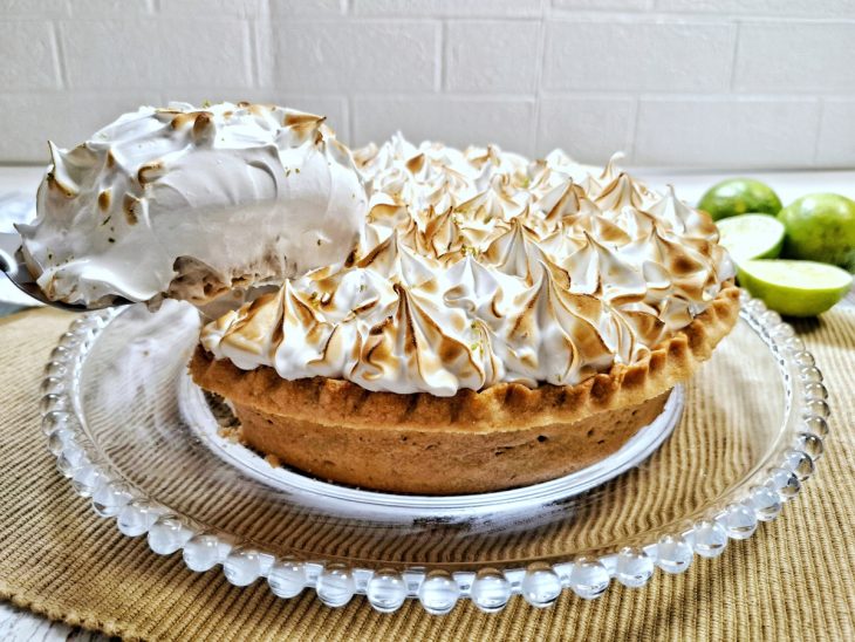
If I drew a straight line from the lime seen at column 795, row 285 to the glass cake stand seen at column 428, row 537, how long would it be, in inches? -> 11.7
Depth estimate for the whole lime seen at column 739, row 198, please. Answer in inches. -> 30.0
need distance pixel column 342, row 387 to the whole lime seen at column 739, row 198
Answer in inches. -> 15.5
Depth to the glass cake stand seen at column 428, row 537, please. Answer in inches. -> 17.6
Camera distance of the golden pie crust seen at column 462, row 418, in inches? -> 17.7
